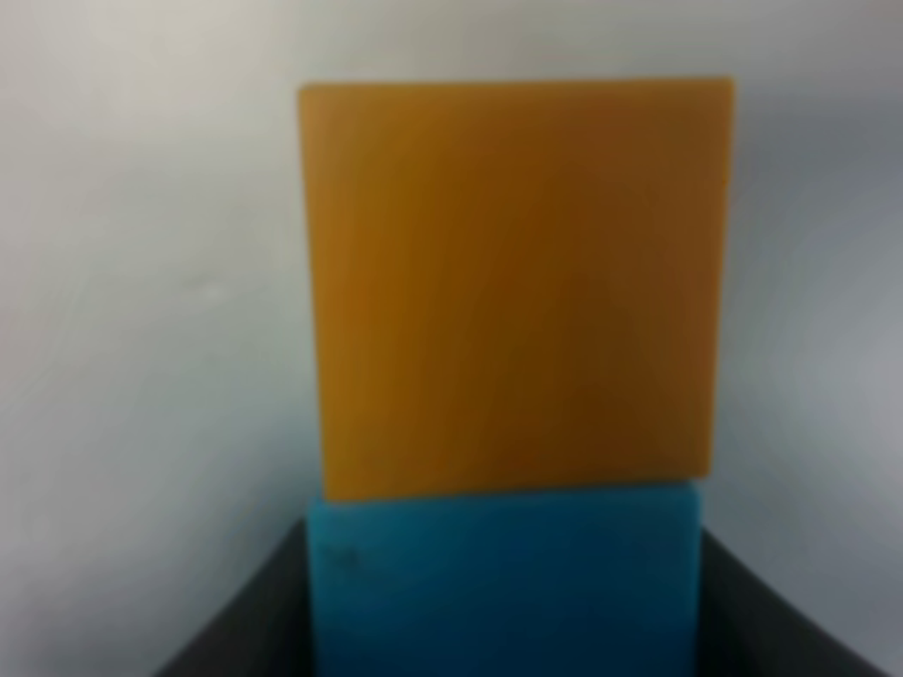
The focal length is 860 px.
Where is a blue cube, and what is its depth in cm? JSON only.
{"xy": [505, 578], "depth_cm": 9.2}
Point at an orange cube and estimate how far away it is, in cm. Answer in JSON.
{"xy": [514, 282], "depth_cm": 8.4}
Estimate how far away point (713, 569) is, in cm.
10.3
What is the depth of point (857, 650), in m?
0.093
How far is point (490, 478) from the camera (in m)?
0.089
